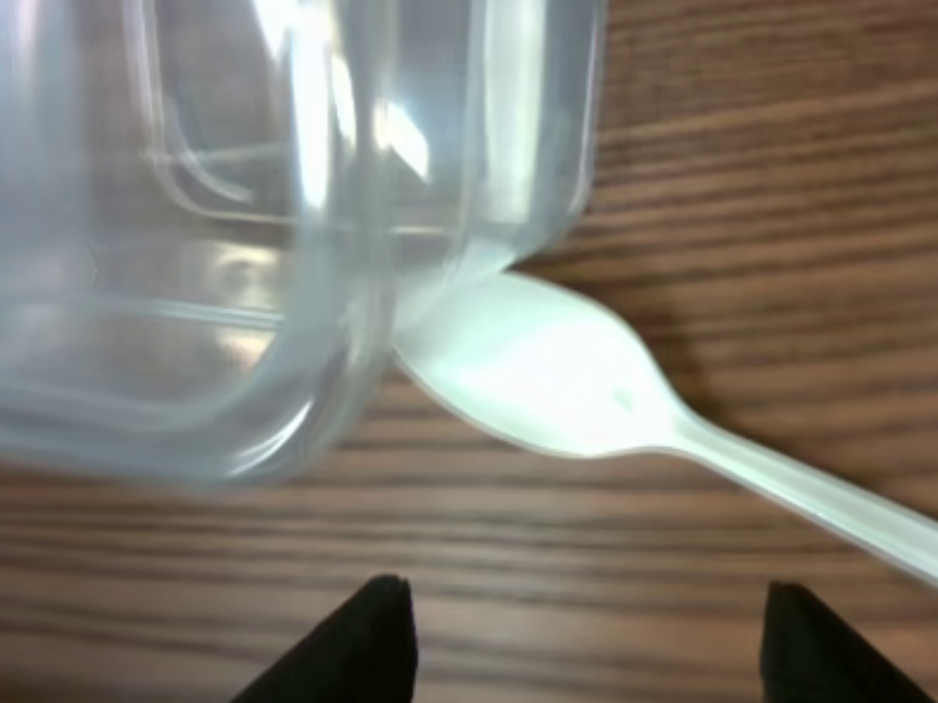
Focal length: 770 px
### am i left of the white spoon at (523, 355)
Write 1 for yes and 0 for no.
0

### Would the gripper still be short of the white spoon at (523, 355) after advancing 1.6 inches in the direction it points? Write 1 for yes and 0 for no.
1

